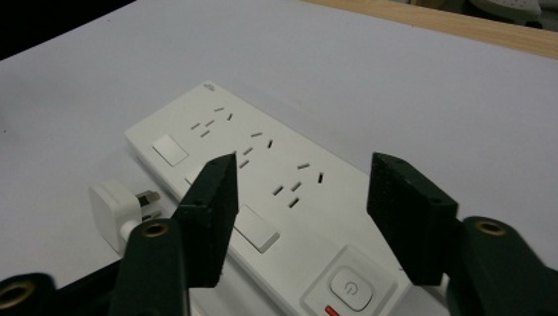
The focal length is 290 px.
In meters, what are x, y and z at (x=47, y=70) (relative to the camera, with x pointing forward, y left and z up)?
(0.346, 0.279, 0.106)

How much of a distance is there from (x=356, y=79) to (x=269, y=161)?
0.138m

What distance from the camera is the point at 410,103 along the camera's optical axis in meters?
0.242

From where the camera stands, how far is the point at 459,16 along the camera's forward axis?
14.06 inches

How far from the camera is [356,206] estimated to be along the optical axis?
6.24 inches

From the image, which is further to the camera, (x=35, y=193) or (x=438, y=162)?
(x=35, y=193)

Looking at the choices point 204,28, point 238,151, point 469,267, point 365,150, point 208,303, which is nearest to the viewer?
point 469,267

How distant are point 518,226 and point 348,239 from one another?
10.5 centimetres

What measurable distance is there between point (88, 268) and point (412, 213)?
192 mm

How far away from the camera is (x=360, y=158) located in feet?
0.690

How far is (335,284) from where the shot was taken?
0.436ft

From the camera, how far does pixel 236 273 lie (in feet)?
0.547

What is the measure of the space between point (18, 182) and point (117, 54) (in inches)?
7.50

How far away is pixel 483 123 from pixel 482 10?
5.296 feet

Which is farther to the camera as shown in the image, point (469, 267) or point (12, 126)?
point (12, 126)

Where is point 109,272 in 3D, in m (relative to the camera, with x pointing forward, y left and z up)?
(0.065, 0.038, -0.026)

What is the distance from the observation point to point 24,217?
20.9 cm

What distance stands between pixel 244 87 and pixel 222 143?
10.0cm

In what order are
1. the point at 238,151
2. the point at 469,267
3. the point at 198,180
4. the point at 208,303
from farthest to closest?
the point at 238,151, the point at 208,303, the point at 198,180, the point at 469,267

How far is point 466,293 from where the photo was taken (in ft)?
0.202

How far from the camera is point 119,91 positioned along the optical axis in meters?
0.300

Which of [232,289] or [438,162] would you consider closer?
[232,289]

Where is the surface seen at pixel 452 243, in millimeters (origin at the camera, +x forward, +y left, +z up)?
(71, -43, -21)
